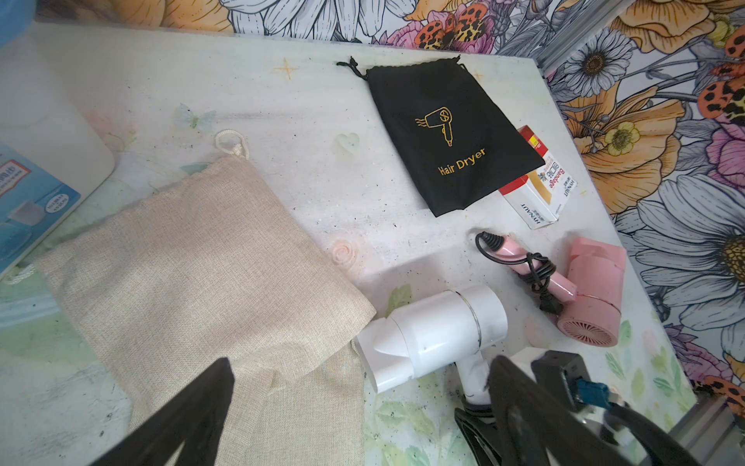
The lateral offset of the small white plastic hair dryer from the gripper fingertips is 7.7 cm right.
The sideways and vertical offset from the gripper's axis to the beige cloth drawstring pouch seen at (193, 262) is 17.9 cm left and 6.8 cm down.
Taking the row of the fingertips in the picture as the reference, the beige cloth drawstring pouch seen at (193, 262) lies above it.
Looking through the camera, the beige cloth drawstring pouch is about 27.4 cm away.
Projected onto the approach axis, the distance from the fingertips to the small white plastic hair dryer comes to 14.2 cm.
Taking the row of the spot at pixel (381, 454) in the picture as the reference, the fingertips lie above it.
